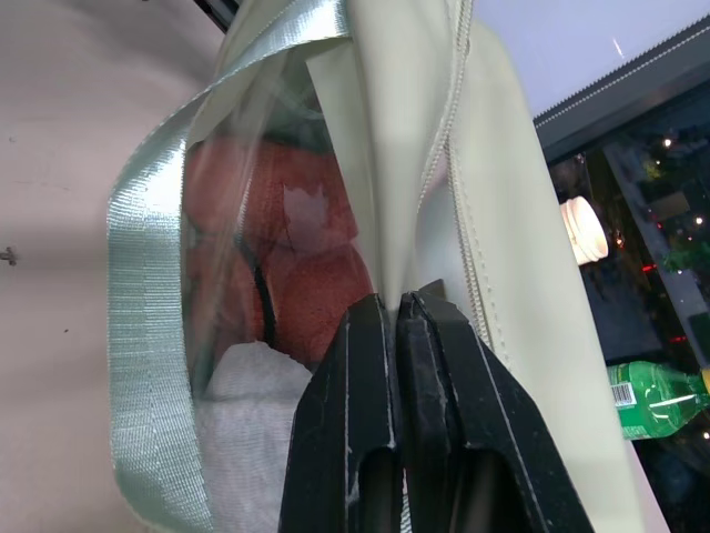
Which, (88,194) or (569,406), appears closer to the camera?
(569,406)

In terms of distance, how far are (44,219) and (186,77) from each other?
0.445 ft

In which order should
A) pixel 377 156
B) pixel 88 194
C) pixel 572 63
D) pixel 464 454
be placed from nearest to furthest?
pixel 464 454 → pixel 377 156 → pixel 88 194 → pixel 572 63

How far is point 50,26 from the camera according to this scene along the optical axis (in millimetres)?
223

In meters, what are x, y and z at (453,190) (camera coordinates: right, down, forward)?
(0.028, -0.021, 0.120)

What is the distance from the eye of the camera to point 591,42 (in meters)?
0.691

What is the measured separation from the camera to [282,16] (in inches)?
4.46

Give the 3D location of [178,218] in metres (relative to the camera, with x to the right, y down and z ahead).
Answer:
(-0.055, -0.015, 0.140)

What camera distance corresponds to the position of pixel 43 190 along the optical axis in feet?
0.621

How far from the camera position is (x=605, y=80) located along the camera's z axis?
0.696m

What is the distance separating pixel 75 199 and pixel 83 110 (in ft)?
0.170

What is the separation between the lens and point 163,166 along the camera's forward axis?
0.136 meters

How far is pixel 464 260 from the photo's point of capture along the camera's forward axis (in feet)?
0.383

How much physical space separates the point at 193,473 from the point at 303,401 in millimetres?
80

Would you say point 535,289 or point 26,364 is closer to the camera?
point 535,289

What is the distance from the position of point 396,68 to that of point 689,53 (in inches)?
30.99

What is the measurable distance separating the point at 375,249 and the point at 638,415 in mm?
372

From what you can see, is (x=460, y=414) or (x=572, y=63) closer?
(x=460, y=414)

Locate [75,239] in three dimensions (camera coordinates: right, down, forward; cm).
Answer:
(-12.0, -1.2, 19.1)

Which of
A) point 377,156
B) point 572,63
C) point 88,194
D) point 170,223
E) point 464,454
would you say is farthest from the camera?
point 572,63

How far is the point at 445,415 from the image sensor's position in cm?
6.3

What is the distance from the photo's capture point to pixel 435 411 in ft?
0.209

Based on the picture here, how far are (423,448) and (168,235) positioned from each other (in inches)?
4.30
